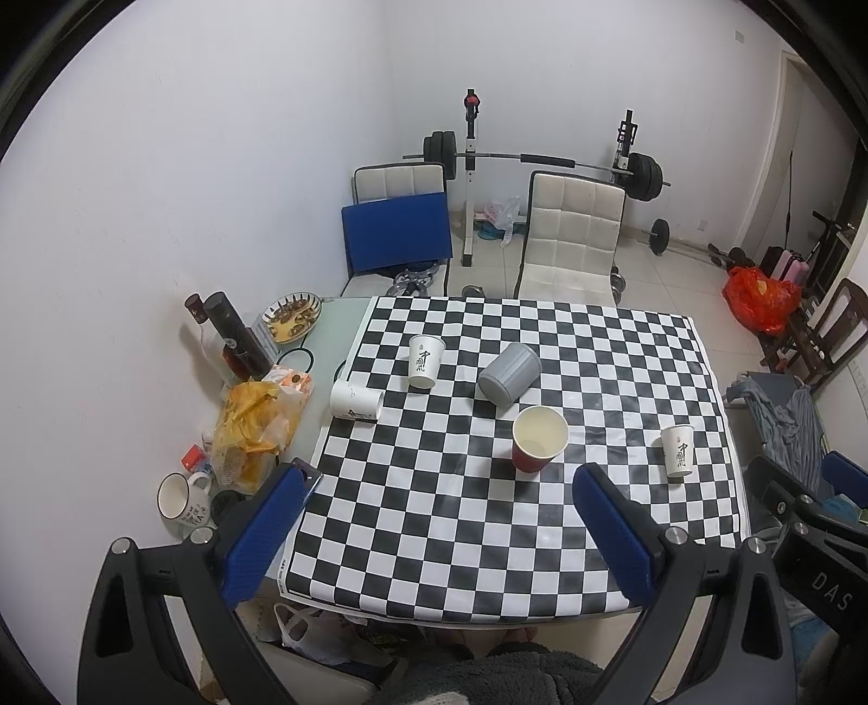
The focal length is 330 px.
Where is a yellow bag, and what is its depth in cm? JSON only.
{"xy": [254, 428], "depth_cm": 43.0}
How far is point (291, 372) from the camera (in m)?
0.64
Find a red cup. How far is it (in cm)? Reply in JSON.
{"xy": [538, 438], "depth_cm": 48.2}
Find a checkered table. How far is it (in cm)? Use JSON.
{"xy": [488, 542], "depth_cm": 47.4}
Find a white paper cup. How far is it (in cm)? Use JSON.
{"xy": [356, 400], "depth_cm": 58.5}
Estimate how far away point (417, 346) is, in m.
0.64
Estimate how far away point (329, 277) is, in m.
1.20
